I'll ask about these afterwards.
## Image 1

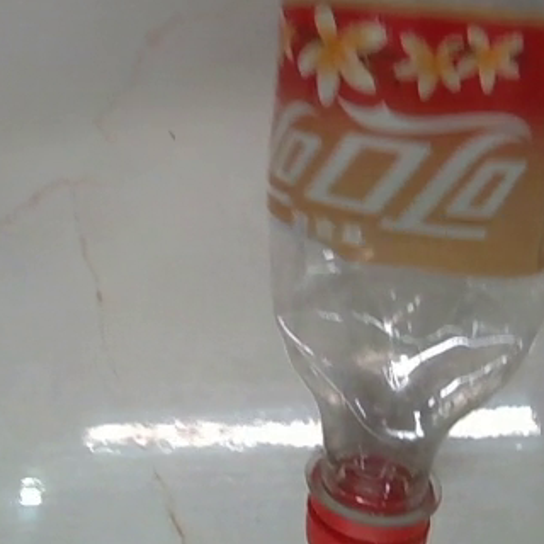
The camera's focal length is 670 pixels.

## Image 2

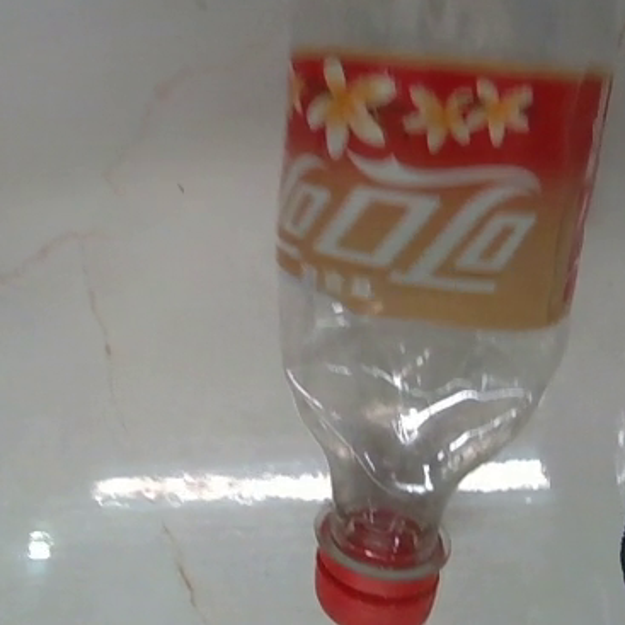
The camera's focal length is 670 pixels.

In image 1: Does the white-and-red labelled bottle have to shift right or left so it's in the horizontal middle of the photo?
left
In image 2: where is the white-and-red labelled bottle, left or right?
right
